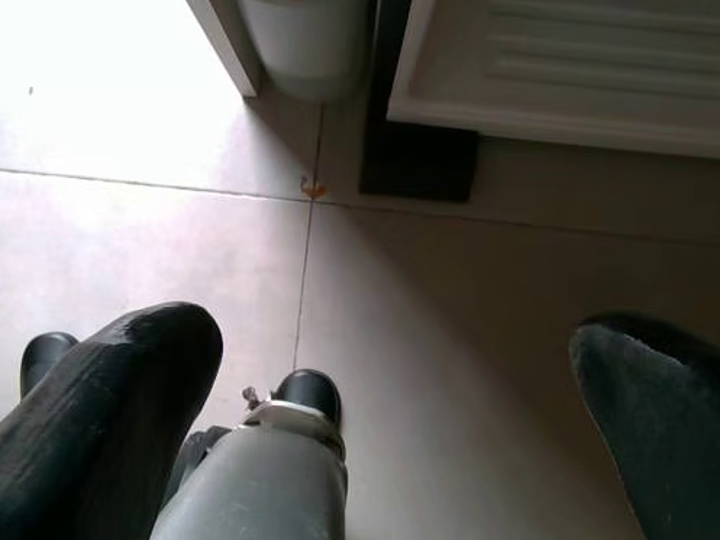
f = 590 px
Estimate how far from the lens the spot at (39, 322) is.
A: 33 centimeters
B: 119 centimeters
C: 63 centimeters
C
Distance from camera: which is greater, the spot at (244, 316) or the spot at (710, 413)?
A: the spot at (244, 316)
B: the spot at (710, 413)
A
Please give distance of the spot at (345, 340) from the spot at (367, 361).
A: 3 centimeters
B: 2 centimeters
A
